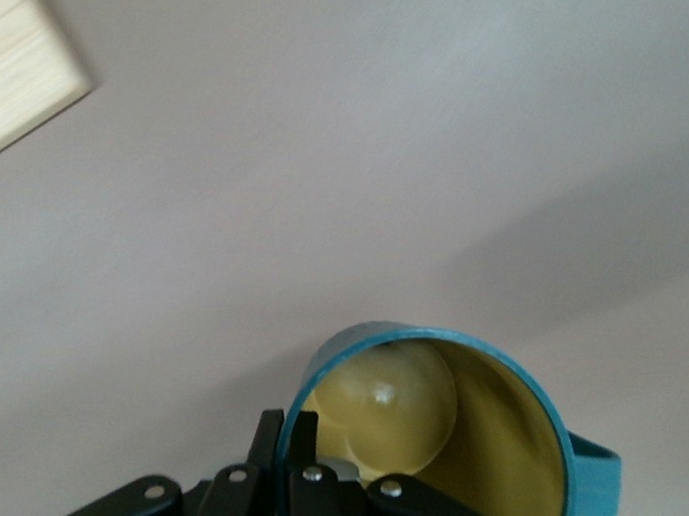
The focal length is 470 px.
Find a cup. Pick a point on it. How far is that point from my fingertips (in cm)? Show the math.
Where the fingertips would meet: at (287, 436), depth: about 16.4 cm
Cup: at (426, 403), depth: about 20.7 cm
Ahead = object depth - fingertip depth = 20.7 - 16.4 = 4.3 cm
Right of the fingertips: about 5.8 cm
Down from the fingertips: about 0.1 cm
Distance = sqrt(ahead^2 + right^2 + down^2) = sqrt(4.3^2 + 5.8^2 + 0.1^2) = 7.2 cm
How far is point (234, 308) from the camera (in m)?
0.351
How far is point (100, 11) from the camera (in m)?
0.323
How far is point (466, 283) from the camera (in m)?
0.338
